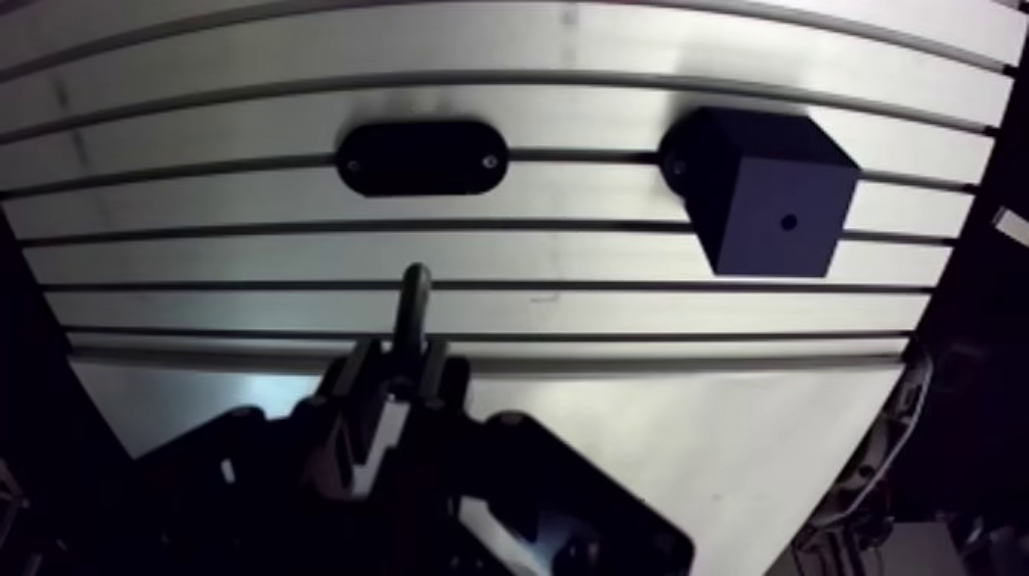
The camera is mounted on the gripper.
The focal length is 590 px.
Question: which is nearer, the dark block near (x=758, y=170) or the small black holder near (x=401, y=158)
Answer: the dark block

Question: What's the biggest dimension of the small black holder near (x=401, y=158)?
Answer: 10.3 centimetres

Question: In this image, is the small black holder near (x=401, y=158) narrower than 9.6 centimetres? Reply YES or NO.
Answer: YES

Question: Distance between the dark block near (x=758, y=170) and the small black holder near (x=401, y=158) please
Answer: 19.6 centimetres

